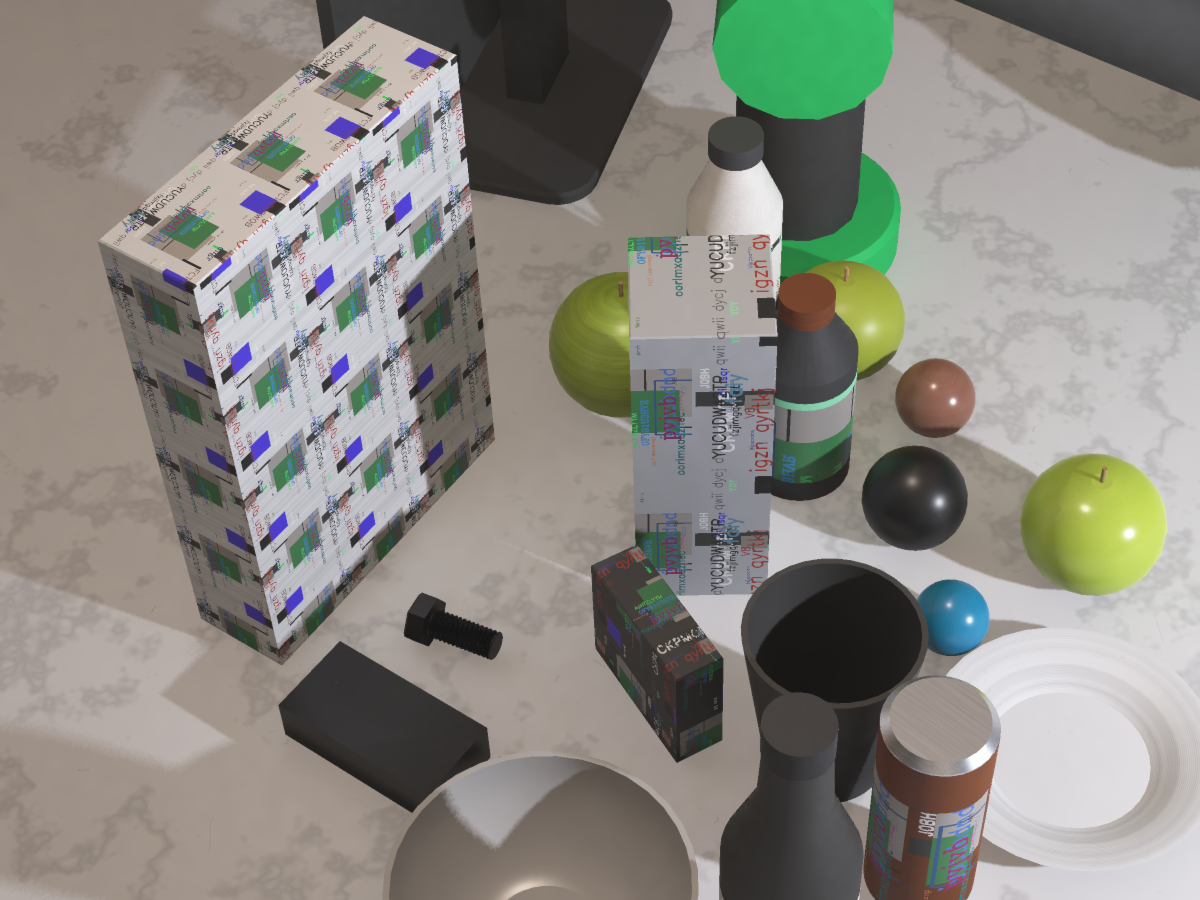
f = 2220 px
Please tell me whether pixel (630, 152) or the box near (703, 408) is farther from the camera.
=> pixel (630, 152)
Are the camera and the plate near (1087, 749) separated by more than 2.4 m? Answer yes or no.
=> no
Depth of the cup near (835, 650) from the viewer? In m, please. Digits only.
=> 1.116
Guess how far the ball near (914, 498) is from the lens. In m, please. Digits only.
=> 1.169
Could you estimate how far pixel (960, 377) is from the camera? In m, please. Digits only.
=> 1.237
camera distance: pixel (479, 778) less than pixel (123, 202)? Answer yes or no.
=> yes
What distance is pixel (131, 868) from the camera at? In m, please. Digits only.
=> 1.093
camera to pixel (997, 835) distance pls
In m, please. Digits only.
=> 1.072
